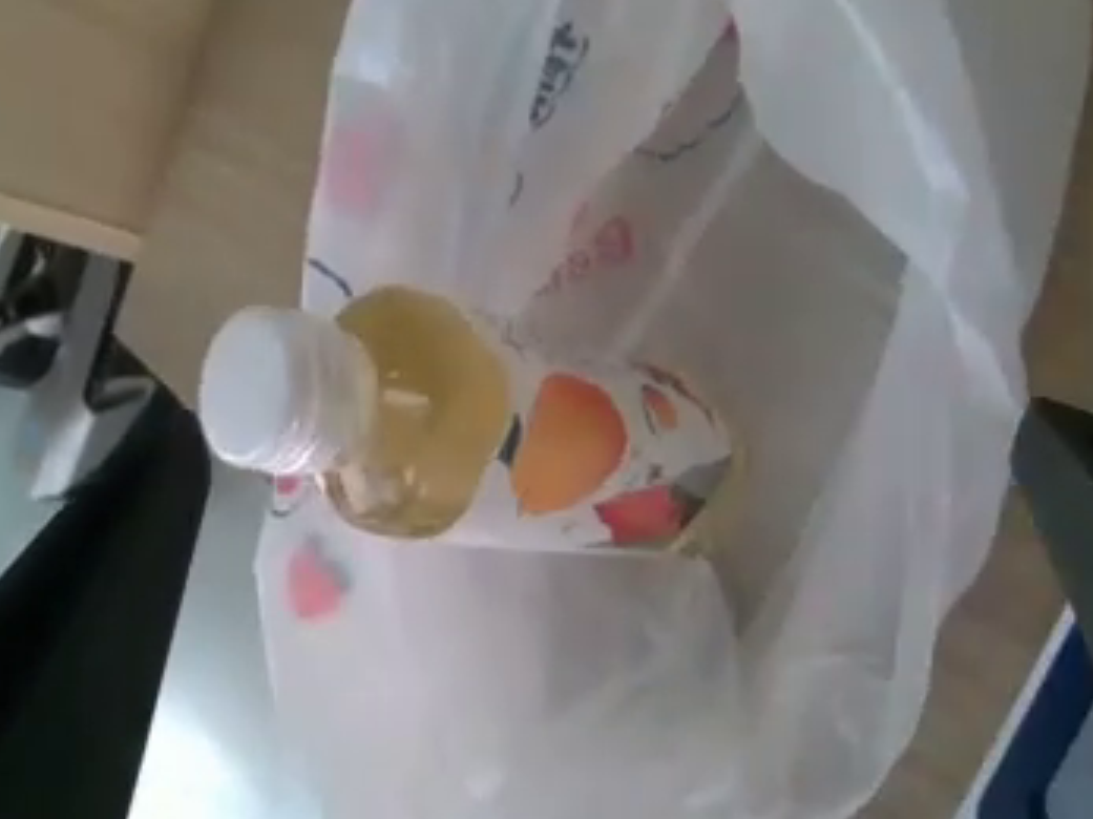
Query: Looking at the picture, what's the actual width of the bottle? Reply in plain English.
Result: 2.3 inches, roughly.
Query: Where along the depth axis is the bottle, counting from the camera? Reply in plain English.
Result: Around 10.7 inches.
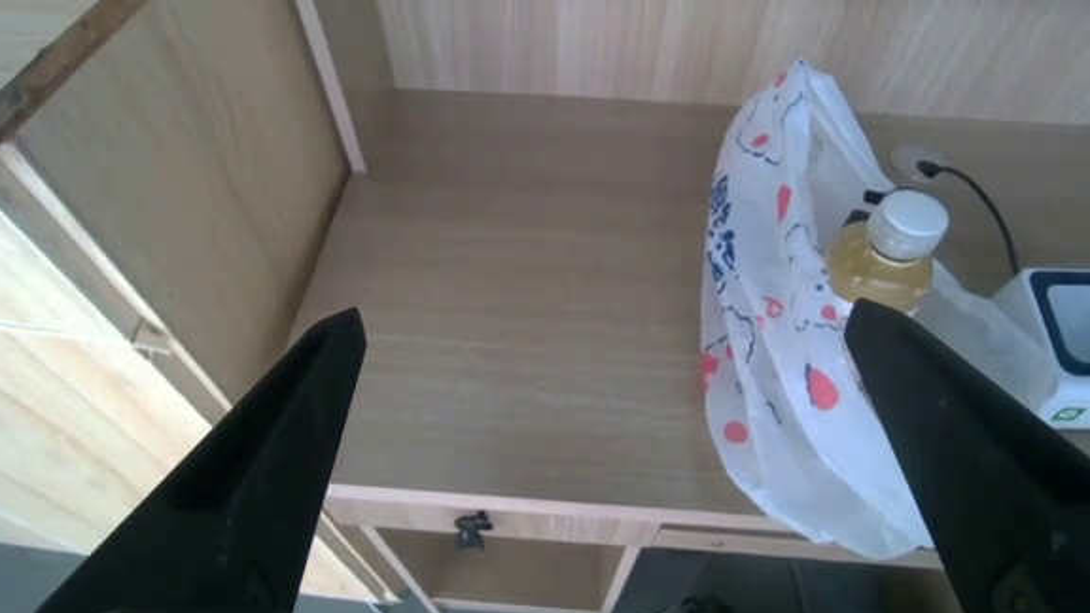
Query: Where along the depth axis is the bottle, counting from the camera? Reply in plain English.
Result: Around 14.1 inches.
